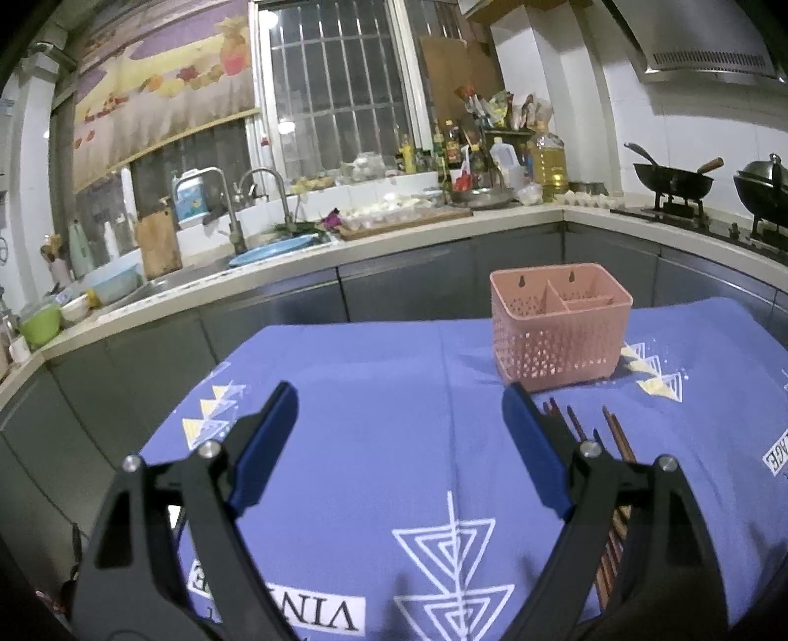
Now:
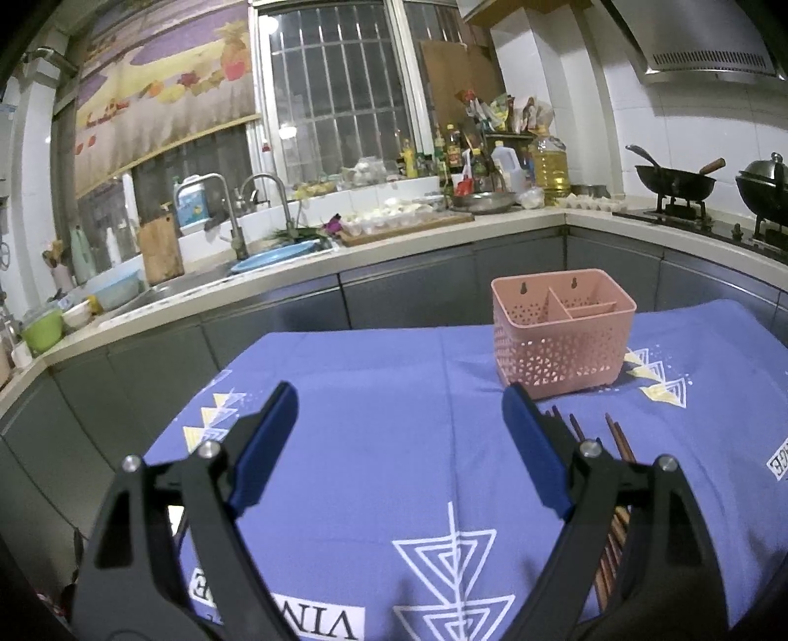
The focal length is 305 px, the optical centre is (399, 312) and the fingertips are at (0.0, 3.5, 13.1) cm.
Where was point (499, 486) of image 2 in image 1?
[498, 475]
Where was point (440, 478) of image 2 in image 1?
[439, 468]
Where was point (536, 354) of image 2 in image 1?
[534, 346]
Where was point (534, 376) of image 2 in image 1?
[531, 368]
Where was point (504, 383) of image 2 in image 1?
[502, 375]
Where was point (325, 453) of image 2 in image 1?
[324, 445]
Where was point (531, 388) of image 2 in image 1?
[529, 381]
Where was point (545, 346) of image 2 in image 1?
[543, 338]
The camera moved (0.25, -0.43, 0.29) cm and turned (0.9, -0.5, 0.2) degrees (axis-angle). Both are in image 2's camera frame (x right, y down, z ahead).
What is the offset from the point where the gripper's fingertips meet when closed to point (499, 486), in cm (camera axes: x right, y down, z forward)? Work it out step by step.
Match in image 1: (498, 475)
Lens distortion: too large to triangulate
Depth by eye: about 23.1 cm
Right of the camera: about 8.9 cm
Down from the camera: about 15.6 cm
From the fingertips = (right, down, depth) - fingertips = (8.9, 15.6, 23.1) - (0.0, 3.5, 13.1) = (8.9, 12.1, 10.0) cm
Is that point where the fingertips would close? no
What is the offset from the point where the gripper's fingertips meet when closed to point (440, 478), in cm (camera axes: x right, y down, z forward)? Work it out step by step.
Match in image 1: (439, 468)
Lens distortion: too large to triangulate
Depth by eye: about 25.2 cm
Right of the camera: about 3.7 cm
Down from the camera: about 15.4 cm
From the fingertips = (right, down, depth) - fingertips = (3.7, 15.4, 25.2) - (0.0, 3.5, 13.1) = (3.7, 11.9, 12.1) cm
Is that point where the fingertips would close? no
